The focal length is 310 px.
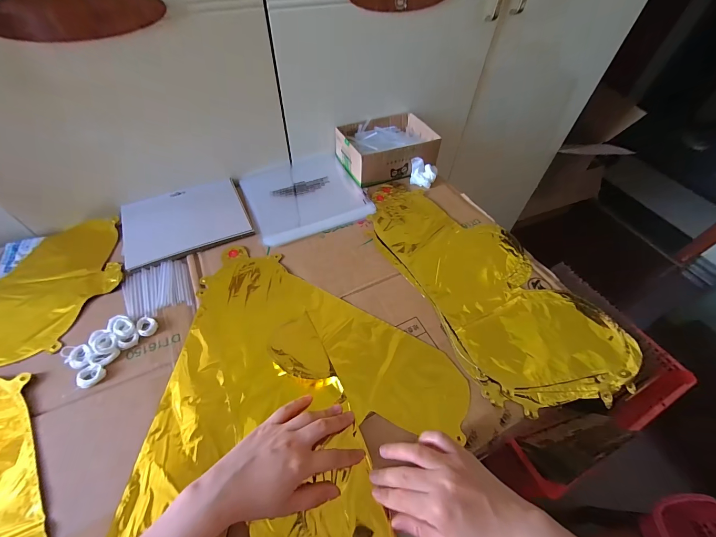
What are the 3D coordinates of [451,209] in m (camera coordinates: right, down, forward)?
(0.182, -0.113, 0.591)

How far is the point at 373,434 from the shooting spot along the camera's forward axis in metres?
0.346

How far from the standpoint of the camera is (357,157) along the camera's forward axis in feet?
1.899

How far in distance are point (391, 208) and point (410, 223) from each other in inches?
1.90

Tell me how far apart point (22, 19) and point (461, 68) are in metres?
0.718

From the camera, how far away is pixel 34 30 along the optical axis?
0.367 metres

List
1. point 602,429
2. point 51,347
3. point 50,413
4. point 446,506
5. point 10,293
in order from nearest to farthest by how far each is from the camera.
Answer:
point 446,506
point 50,413
point 51,347
point 10,293
point 602,429

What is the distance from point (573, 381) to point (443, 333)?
0.171m

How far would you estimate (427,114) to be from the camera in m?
0.741

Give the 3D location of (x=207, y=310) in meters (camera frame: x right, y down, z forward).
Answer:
(-0.214, 0.060, 0.435)

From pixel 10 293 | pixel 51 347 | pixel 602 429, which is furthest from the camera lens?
pixel 602 429

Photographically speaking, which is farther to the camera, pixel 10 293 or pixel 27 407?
pixel 10 293

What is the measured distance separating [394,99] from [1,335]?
0.806 meters

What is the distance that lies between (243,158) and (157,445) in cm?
51.9

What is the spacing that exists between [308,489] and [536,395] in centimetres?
28.9

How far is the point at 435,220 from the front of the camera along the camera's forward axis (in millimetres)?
563

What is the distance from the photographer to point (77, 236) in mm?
558

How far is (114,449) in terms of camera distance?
1.071 ft

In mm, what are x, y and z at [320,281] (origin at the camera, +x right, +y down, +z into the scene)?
(-57, 20, 471)

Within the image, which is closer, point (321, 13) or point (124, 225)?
point (124, 225)

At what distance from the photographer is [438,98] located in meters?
0.719

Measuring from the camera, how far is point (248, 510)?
10.44 inches

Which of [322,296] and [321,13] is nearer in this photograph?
[322,296]
